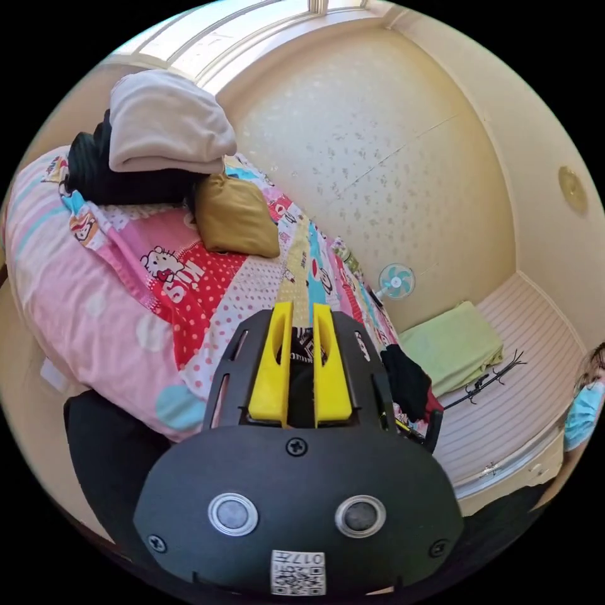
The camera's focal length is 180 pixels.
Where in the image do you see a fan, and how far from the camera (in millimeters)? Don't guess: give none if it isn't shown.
[396, 280], 1738 mm

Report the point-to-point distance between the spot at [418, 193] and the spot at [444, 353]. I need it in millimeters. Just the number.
1995

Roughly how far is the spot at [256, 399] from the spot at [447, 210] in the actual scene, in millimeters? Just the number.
2373

